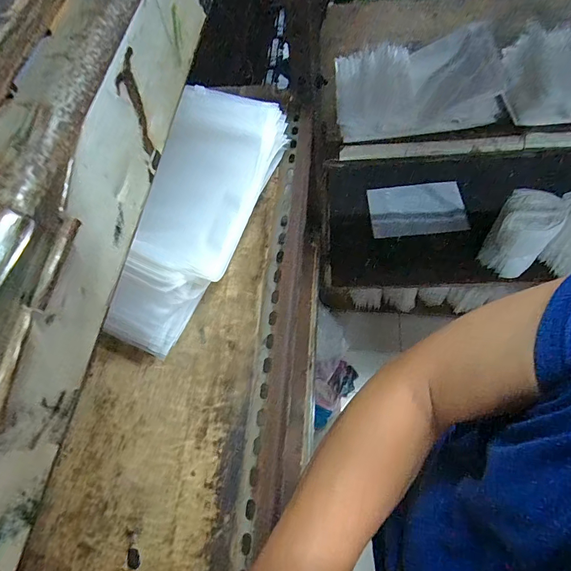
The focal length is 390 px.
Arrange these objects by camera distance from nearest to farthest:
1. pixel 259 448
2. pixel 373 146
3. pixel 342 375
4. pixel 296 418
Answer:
pixel 259 448
pixel 296 418
pixel 373 146
pixel 342 375

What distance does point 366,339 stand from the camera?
4.295ft

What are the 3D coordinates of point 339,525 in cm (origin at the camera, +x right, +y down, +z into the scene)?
(3.7, 16.3, 26.5)

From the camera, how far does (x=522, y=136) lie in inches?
27.77

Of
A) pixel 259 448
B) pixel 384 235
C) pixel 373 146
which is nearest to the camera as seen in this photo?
pixel 259 448

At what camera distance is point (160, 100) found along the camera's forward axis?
0.119 m

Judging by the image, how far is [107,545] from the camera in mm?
328

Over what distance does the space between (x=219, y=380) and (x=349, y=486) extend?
158 millimetres

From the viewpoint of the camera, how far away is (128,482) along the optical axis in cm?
34.8

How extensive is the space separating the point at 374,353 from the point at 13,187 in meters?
1.329

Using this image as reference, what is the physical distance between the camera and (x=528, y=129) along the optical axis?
70.5cm

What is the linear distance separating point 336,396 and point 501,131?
35.93 inches

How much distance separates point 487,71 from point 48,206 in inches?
34.08

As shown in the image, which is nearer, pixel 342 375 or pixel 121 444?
pixel 121 444

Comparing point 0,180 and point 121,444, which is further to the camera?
point 121,444

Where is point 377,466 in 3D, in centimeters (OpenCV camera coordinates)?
(6.7, 13.2, 28.6)

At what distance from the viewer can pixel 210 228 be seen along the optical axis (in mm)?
445

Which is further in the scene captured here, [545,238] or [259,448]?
[545,238]

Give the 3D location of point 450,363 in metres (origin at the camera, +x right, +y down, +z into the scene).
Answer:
(0.120, 0.056, 0.284)

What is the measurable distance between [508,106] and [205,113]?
0.549m

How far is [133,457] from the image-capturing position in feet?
1.174

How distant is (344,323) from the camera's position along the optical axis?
129.9cm

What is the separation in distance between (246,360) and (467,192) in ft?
2.980
